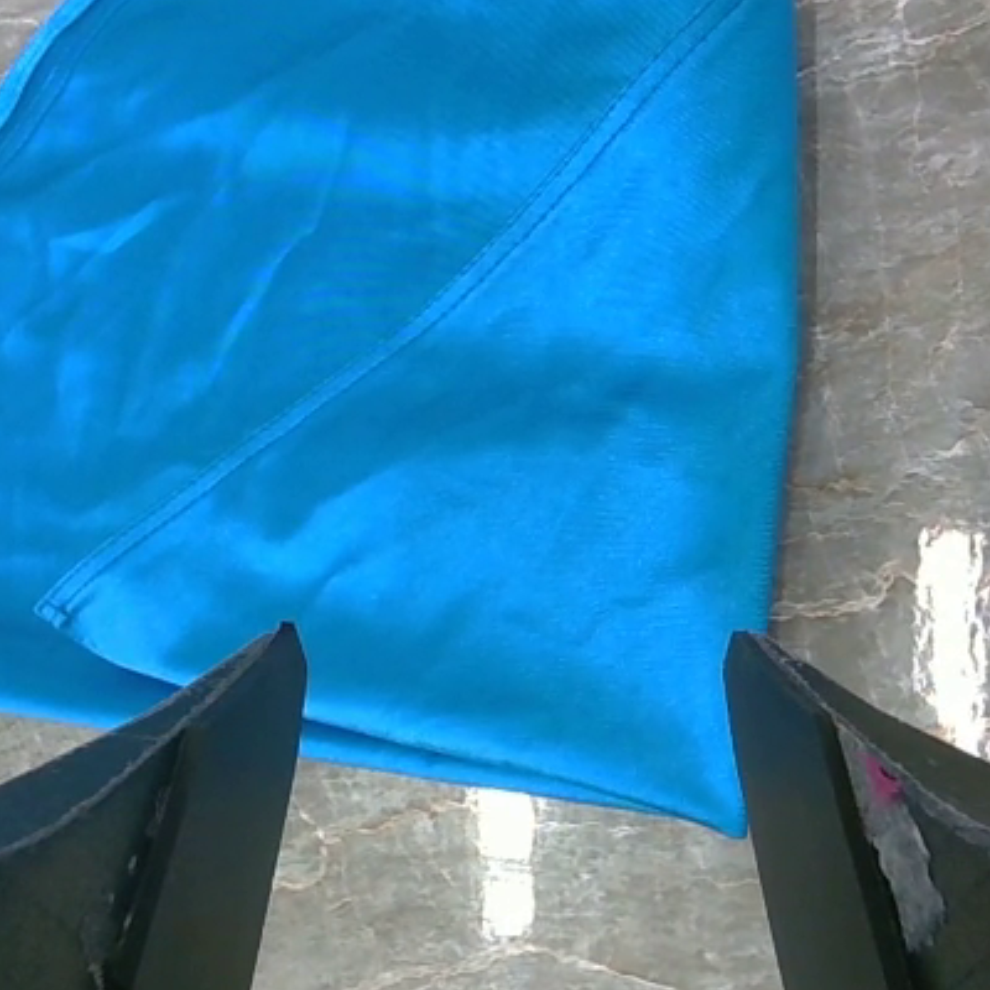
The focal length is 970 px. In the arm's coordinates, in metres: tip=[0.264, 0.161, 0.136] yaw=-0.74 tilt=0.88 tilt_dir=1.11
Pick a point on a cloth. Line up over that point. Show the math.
Cloth: at (340, 295)
Going straight down, the gripper lands at: (654, 586)
Offset right in the image ≈ -0.095 m
Offset up in the image ≈ 0.084 m
Image right, in the arm's axes = (cos(yaw), sin(yaw)) = (cos(-0.74), sin(-0.74)) = (0.738, -0.674)
Image up, in the arm's axes = (-sin(yaw), cos(yaw)) = (0.674, 0.738)
Move = offset right × image right + offset up × image up = -0.095 × (0.738, -0.674) + 0.084 × (0.674, 0.738) = (-0.013, 0.126) m
Target = tip + move = (0.264, 0.161) + (-0.013, 0.126) = (0.251, 0.287) m
Distance to move = √((-0.013)² + 0.126²) = 0.127 m
Lined up to begin with (within 0.02 m)? 0.127 ≥ 0.02, so no
